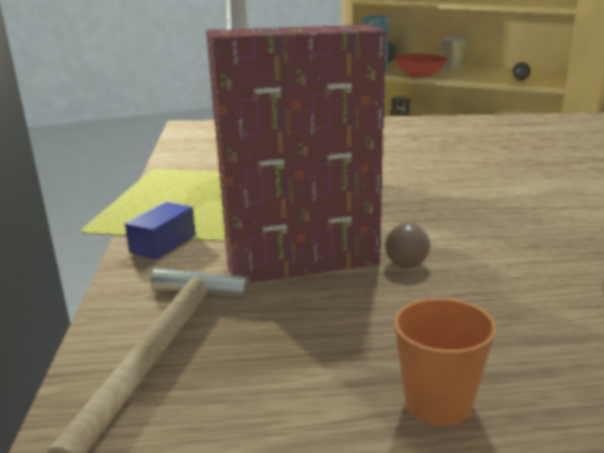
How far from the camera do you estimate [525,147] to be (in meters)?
1.284

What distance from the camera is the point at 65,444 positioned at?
530 millimetres

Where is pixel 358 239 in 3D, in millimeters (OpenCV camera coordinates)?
(69, 16, 825)

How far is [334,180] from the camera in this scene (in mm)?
786

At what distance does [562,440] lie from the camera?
1.771ft

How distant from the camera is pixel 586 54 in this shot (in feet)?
5.530

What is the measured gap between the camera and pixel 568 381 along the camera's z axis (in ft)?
2.005

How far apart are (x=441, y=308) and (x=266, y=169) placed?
270 mm

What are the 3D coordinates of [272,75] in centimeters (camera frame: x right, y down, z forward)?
(-2.9, -15.7, 72.3)

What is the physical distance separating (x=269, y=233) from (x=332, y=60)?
20.7 centimetres

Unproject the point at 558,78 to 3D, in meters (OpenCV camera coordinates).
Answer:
(0.792, -0.459, 2.054)

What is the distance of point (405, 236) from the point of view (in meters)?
0.804

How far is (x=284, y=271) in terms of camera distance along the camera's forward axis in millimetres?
816

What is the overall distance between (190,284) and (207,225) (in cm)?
22.0

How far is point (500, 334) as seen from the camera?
2.267 feet

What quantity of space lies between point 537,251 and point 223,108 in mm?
444

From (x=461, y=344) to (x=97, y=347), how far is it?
0.363m

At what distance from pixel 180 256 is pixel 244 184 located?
0.176m
